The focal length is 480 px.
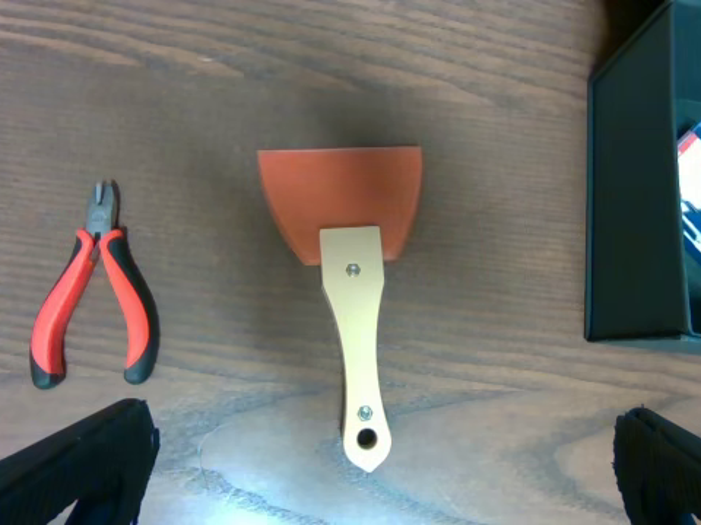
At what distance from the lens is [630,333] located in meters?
0.237

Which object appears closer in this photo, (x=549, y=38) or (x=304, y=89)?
(x=304, y=89)

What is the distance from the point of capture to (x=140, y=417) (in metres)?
0.095

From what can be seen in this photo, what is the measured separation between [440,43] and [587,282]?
18.3 cm

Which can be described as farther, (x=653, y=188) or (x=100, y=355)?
(x=100, y=355)

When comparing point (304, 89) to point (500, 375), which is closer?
point (500, 375)

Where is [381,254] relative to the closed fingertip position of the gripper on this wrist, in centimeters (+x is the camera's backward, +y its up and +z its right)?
(-16.7, 3.8, 1.1)

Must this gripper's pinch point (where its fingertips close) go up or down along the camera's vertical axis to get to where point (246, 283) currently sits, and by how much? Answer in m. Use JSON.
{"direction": "up", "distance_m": 0.022}

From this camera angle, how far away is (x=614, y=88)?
0.281 meters

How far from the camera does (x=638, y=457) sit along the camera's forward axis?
8.3cm

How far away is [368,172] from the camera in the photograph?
27.9 centimetres

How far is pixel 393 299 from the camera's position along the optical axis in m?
0.274

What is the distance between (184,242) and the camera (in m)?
0.272

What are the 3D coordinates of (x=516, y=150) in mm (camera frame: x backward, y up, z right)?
(-298, 72, 107)

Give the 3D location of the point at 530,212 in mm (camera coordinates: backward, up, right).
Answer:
(-291, 32, 114)

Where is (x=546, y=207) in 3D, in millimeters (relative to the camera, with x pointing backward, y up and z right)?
(-292, 35, 125)

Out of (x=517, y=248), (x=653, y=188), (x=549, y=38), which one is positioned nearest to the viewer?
(x=653, y=188)

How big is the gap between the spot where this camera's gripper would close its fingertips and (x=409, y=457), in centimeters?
17.9

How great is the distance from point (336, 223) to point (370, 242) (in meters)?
0.023

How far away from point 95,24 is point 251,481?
282 mm

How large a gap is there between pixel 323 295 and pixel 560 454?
0.535ft

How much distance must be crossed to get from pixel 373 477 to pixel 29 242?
22.4cm

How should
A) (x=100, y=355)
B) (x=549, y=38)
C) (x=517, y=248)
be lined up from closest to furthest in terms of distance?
(x=100, y=355) < (x=517, y=248) < (x=549, y=38)

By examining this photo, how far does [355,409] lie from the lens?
0.245 metres

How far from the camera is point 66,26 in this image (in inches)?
11.61

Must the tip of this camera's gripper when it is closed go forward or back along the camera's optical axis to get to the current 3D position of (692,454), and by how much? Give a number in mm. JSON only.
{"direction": "back", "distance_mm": 26}

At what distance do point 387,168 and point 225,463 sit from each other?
0.605 ft
